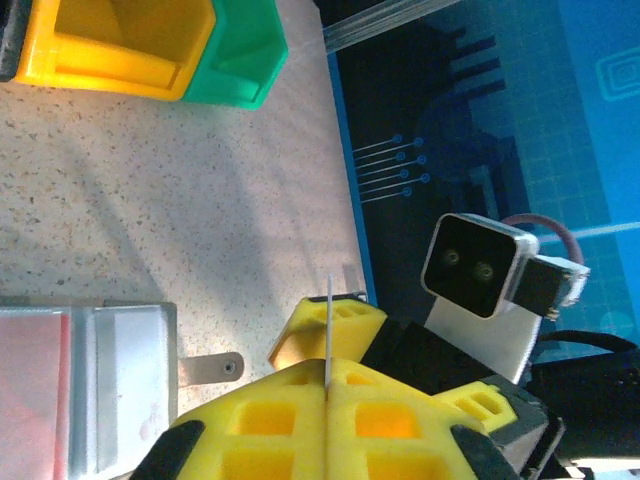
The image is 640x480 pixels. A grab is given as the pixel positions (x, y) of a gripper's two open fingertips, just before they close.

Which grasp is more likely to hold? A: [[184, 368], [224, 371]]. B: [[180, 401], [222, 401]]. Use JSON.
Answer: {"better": "A", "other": "slips"}

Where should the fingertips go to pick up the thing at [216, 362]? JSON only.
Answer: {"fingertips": [[204, 342], [206, 396]]}

